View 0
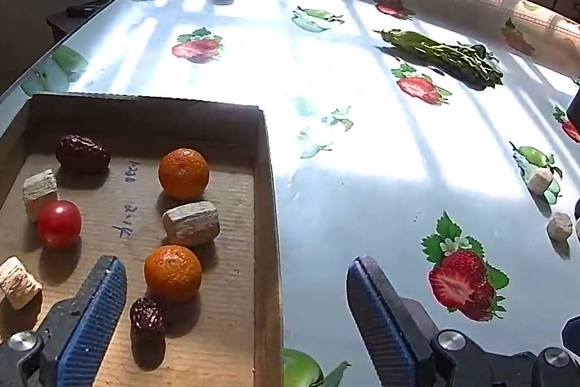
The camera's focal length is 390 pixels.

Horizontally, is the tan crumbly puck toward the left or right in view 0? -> left
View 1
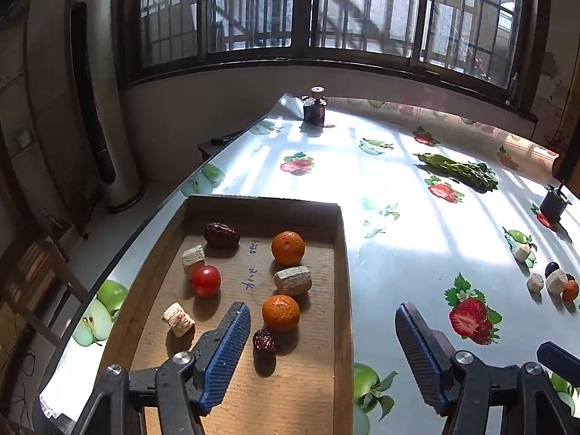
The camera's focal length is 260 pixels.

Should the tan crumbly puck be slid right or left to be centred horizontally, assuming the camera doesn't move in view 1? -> right
